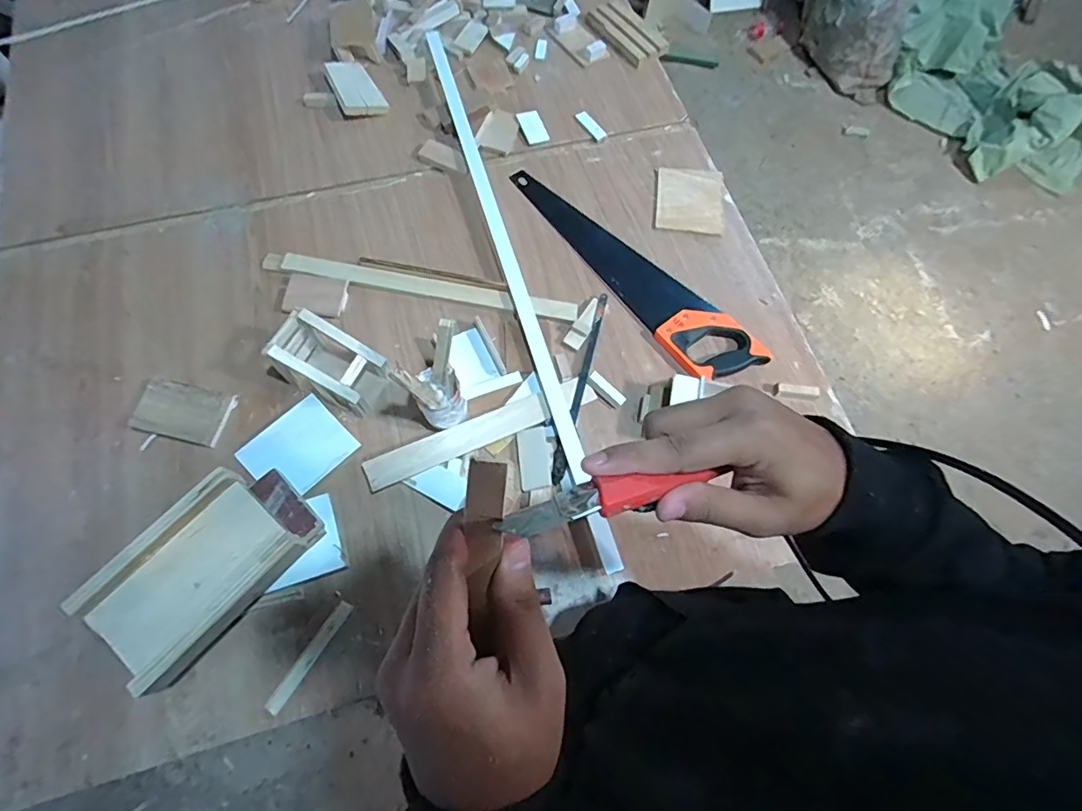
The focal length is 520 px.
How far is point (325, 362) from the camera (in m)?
0.678
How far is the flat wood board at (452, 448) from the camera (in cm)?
72.2
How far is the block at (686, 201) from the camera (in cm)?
91.1
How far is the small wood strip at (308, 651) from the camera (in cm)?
63.7
